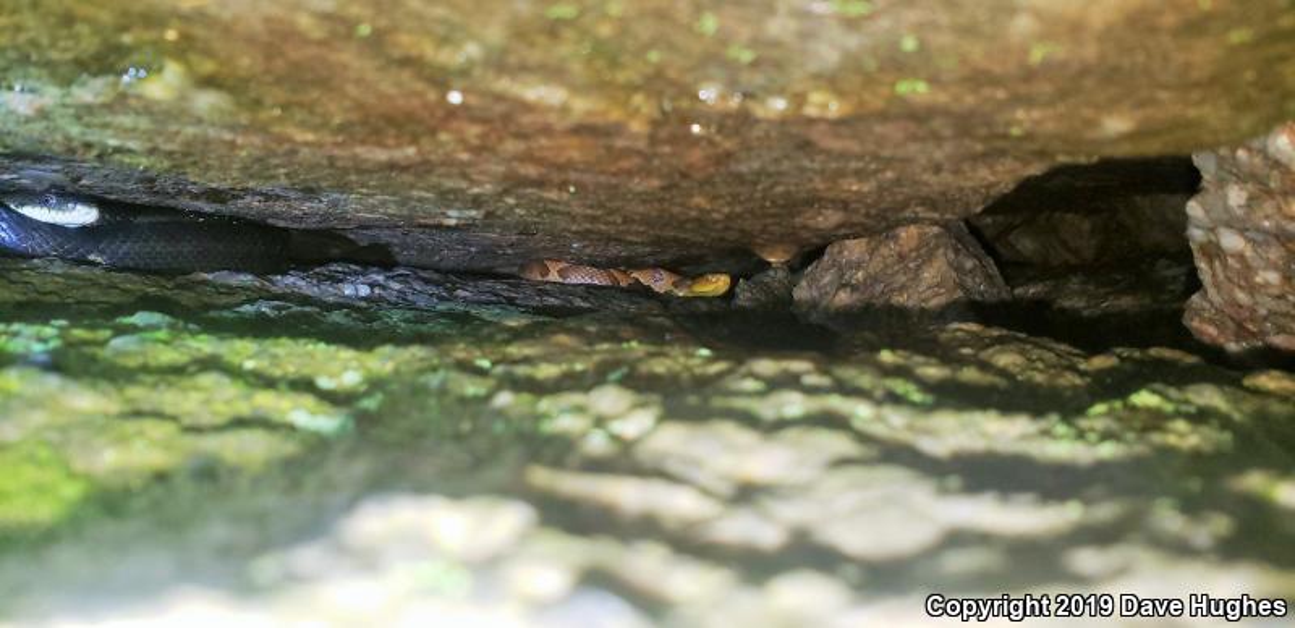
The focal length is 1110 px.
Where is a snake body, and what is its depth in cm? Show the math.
Pixel: (627, 277)
Edges: (522, 269), (727, 287)
Apparent span = √((727 − 522)² + (287 − 269)²) = 206 px
True span ≈ 12.9 cm
Distance = focal length × true span ÷ apparent span = 1110 × 12.9 ÷ 206 = 69.5 cm
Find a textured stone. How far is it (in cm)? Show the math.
Pixel: (899, 274)
Edges: (797, 285), (993, 263)
Apparent span = √((993 − 797)² + (285 − 263)²) = 197 px
True span ≈ 10.3 cm
Distance = focal length × true span ÷ apparent span = 1110 × 10.3 ÷ 197 = 58.0 cm
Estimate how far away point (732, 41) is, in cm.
35.8
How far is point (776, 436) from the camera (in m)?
0.37
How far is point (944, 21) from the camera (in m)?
0.35
